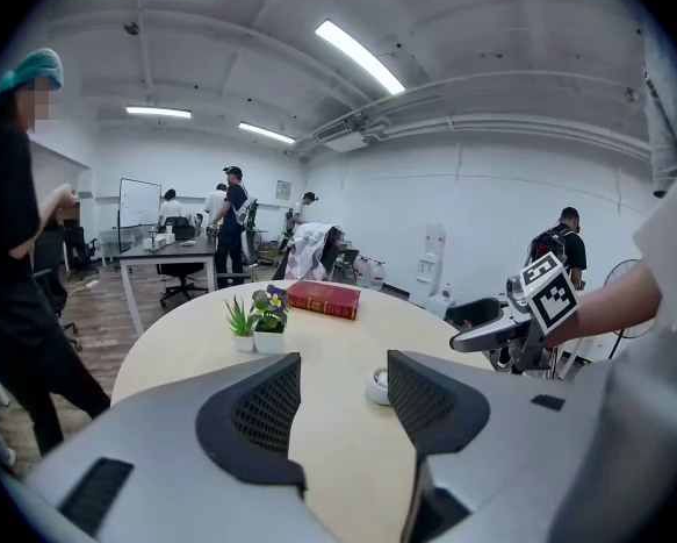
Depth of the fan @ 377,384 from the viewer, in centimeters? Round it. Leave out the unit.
29

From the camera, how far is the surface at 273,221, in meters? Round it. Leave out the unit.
5.02

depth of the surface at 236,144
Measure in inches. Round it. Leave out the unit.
147

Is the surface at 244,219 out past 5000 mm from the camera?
nope

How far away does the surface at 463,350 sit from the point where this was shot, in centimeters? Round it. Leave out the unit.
21

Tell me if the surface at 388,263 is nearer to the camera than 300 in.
yep

